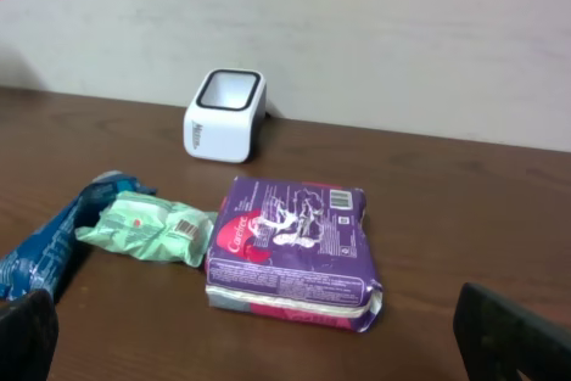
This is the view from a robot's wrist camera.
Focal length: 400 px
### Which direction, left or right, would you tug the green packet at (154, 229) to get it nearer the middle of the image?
Right.

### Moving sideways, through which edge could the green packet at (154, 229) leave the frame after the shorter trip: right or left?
Left.

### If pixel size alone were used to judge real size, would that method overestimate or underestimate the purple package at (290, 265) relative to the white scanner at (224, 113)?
Overestimate.

